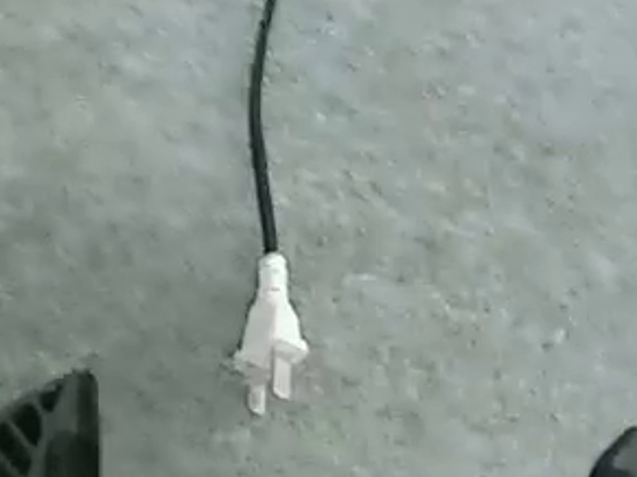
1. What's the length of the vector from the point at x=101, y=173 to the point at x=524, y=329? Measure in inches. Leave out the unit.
7.3
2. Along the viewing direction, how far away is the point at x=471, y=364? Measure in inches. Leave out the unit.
14.9
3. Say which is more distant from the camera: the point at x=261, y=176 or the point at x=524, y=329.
point at x=524, y=329
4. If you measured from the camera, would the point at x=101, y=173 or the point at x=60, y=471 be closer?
point at x=60, y=471
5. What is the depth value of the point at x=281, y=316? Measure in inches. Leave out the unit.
12.5
